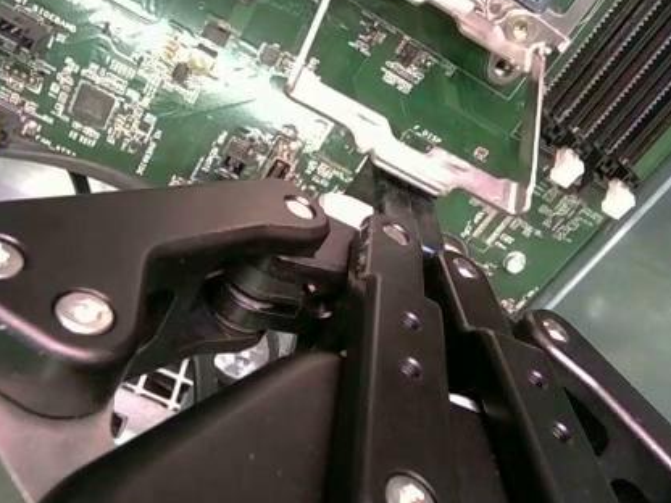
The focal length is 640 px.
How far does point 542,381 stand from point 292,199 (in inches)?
2.13

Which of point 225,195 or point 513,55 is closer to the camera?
point 225,195

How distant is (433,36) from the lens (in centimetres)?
18.1

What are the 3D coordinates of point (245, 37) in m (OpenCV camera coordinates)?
(-0.026, -0.062, 0.183)

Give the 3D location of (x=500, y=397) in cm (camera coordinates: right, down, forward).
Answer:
(2.4, 2.1, 9.2)

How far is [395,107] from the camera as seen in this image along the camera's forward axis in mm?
193

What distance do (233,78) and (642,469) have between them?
14.7 centimetres

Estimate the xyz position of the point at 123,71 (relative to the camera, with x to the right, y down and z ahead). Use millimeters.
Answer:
(-63, -54, 190)

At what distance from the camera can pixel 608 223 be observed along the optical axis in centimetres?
21.3

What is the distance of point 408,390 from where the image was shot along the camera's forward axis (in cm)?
8.2

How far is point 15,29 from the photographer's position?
6.94 inches

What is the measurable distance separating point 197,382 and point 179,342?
0.064m

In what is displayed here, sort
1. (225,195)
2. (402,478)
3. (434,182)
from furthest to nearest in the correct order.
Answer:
(434,182)
(225,195)
(402,478)

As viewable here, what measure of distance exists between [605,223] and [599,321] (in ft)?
0.110

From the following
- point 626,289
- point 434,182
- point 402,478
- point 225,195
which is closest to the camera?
point 402,478

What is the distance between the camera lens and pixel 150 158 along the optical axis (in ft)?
0.673

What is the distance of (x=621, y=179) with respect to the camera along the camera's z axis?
18.9cm

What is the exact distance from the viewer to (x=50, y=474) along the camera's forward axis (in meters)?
0.066

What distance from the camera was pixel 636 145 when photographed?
0.635 ft

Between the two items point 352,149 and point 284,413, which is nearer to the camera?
point 284,413

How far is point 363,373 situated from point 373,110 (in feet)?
0.416

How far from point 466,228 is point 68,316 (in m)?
0.163

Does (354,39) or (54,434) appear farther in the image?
(354,39)
